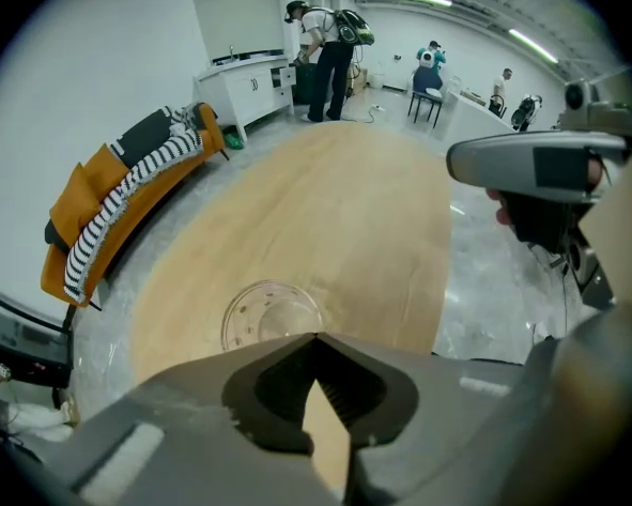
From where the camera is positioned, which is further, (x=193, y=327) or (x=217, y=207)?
(x=217, y=207)

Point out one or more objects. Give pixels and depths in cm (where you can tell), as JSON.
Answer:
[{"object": "oval wooden table", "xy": [317, 220], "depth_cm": 27.2}, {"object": "white counter", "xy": [247, 81]}, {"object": "orange sofa", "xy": [150, 202]}, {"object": "backpack", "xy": [353, 28]}]

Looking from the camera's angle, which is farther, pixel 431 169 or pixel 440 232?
pixel 431 169

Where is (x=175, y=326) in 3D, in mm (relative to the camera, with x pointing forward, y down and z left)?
(189, 117, 217)

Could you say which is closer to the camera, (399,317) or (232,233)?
(399,317)

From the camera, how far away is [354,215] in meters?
0.276

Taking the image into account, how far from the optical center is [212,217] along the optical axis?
283mm

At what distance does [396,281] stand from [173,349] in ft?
1.152

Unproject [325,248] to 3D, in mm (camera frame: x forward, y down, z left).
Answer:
(248, -6, -15)

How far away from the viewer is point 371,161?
358 mm

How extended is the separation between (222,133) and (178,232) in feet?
4.356

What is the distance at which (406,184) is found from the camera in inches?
12.52

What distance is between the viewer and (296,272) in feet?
0.758

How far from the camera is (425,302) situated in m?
0.205

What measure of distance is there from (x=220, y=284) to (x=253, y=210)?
0.147 metres

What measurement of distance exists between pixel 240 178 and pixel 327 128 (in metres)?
0.340

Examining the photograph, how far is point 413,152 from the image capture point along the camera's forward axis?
1.286 feet

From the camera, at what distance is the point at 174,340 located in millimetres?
180
